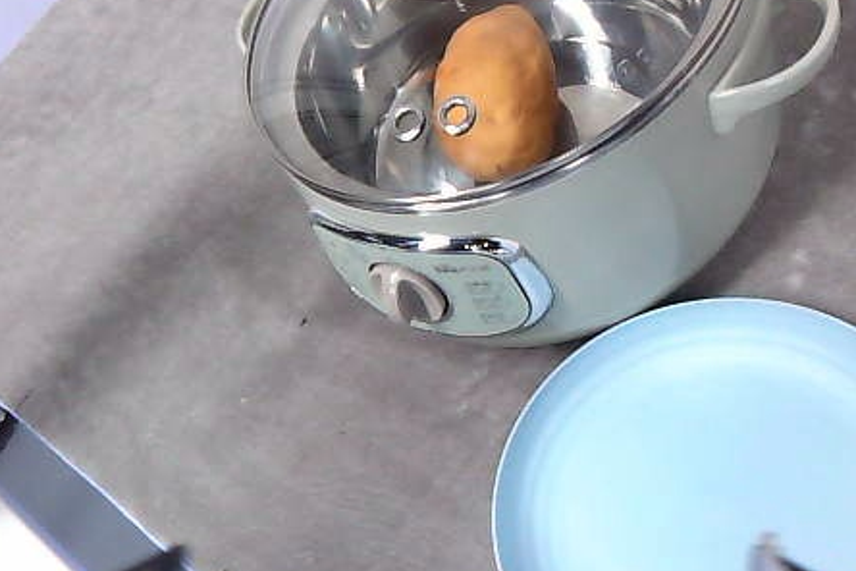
Since the knob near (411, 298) won't move, the plate near (716, 423) must go to the left in the image to meet it.
Keeping the gripper fixed, to line up with it the lid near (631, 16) would have to be pushed in this view to the left.
Left/right direction to push the potato to the lid: right.
Sliding the potato over to the knob would move it in the image in this vertical direction: down.
Looking at the image, the lid is positioned relative to the plate near (716, 423) in this vertical direction: up.
